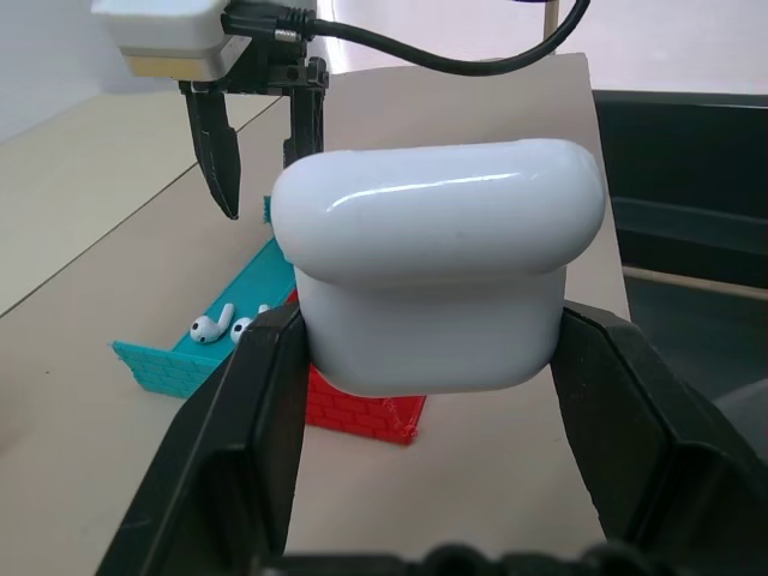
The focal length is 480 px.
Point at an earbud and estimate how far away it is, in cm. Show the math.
Pixel: (207, 330)
Opposite edges: (191, 337), (231, 316)
Apparent size = sqrt((231 - 191)^2 + (337 - 316)^2) = 45 px
True size ≈ 2.4 cm
Depth = focal length * true size / apparent size = 480 * 2.4 / 45 = 25.6 cm
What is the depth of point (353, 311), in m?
0.084
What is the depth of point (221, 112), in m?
0.242
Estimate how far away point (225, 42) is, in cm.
16.9
